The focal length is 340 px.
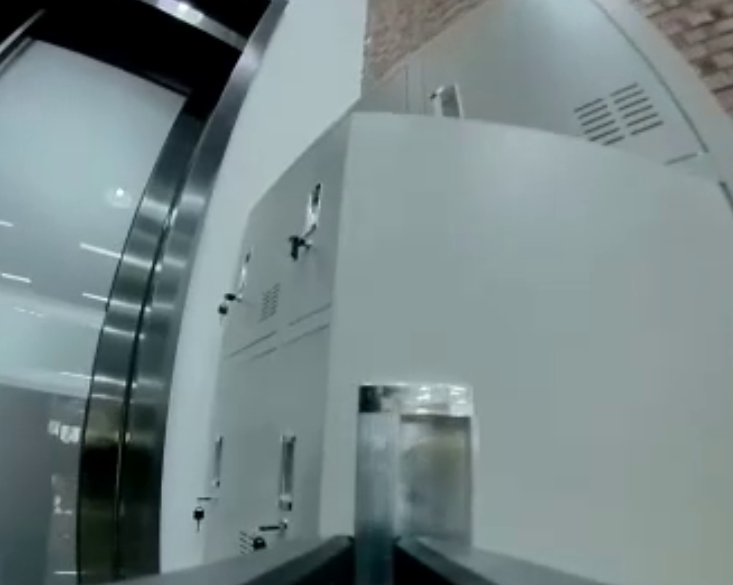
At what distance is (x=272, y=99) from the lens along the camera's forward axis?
1.263m

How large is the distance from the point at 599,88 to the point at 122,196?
1218 millimetres

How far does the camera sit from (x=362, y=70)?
1848mm

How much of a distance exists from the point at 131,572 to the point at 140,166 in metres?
1.182

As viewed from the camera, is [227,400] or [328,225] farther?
[227,400]

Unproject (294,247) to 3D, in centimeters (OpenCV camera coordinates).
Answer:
(-12.0, -7.7, 57.5)

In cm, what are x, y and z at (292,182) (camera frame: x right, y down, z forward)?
(-16.7, -25.3, 77.2)

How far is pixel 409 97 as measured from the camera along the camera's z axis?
1.698ft

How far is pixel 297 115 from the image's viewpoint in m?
1.318

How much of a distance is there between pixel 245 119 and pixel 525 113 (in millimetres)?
1076

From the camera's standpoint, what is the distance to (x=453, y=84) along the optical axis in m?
0.442

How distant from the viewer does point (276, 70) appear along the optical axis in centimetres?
135.9

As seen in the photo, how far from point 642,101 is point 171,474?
37.25 inches

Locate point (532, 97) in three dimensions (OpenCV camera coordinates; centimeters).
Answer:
(17.2, -21.5, 32.9)

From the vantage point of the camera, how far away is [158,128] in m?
1.130

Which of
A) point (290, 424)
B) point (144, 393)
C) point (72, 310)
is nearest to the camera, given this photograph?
point (290, 424)

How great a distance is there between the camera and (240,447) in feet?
1.819

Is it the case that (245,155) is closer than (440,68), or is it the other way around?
(440,68)

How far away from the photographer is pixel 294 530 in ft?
1.208

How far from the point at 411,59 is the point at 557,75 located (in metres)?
0.329

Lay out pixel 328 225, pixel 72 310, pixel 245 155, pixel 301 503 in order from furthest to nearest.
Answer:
pixel 245 155 → pixel 72 310 → pixel 328 225 → pixel 301 503

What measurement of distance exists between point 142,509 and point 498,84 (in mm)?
947

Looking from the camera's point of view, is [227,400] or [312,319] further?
[227,400]
